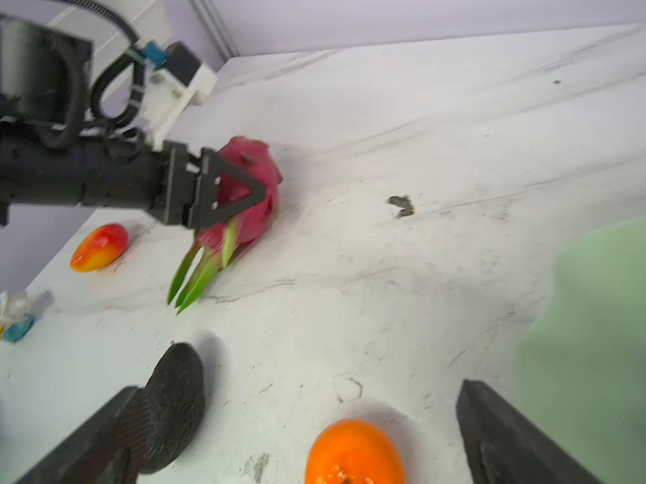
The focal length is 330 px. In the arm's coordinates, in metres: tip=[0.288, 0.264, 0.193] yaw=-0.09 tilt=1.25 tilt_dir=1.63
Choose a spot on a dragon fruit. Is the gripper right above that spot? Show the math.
Dragon fruit: at (222, 241)
Spot straight below the gripper: (401, 469)
Error right in the picture: about -0.133 m
Error up in the picture: about 0.178 m
Picture right, in the arm's axes = (cos(yaw), sin(yaw)) = (cos(-0.09), sin(-0.09)) = (0.996, -0.090)
Picture up, in the arm's axes = (-sin(yaw), cos(yaw)) = (0.090, 0.996)
Move = error right * picture right + error up * picture up = -0.133 * (0.996, -0.090) + 0.178 * (0.090, 0.996) = (-0.116, 0.189) m
New position = tip + move = (0.288, 0.264) + (-0.116, 0.189) = (0.172, 0.453) m
Distance to move = sqrt((-0.116)^2 + 0.189^2) = 0.222 m
Lined up (within 0.02 m)? 0.222 >= 0.02, so no
